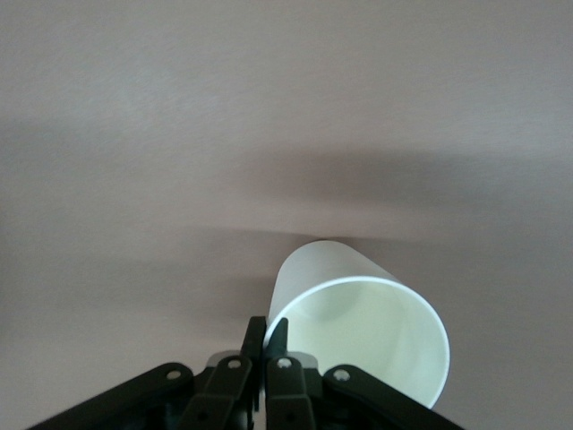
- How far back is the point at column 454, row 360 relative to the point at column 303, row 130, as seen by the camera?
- approx. 35 millimeters
